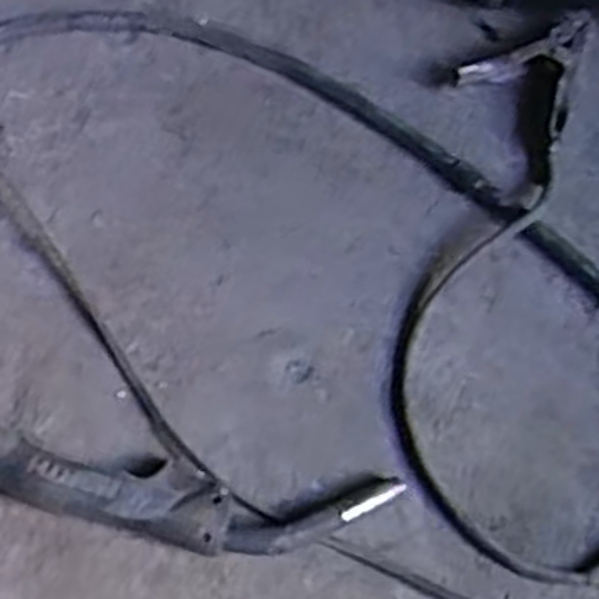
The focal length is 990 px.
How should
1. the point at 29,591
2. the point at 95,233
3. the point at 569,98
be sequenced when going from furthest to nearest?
1. the point at 569,98
2. the point at 95,233
3. the point at 29,591

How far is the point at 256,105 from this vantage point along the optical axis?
0.89 m

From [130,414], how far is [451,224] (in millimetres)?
313

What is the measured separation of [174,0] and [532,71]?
0.35 m

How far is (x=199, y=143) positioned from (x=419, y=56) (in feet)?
0.77

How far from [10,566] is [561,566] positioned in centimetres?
37.8

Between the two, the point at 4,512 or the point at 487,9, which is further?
the point at 487,9

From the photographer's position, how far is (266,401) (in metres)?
0.75

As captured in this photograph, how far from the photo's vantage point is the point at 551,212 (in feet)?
2.78

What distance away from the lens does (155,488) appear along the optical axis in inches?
26.63

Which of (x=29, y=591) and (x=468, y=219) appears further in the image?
(x=468, y=219)

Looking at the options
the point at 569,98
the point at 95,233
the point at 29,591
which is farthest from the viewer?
the point at 569,98

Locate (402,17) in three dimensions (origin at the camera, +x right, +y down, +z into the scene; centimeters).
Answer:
(10.2, -27.6, 96.0)

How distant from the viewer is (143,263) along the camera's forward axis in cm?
79.3

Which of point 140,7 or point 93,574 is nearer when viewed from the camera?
point 93,574

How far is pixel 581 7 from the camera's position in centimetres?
95.5

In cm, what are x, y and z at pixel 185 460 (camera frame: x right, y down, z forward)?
(-8.2, 11.5, 71.2)

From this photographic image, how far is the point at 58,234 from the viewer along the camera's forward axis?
31.72 inches

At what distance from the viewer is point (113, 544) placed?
685 mm

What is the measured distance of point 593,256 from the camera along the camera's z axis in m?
0.85

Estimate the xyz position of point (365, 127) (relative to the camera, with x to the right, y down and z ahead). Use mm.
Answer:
(60, -155, 885)

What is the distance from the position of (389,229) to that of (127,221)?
0.722 ft

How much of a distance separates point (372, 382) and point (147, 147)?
29.1 cm
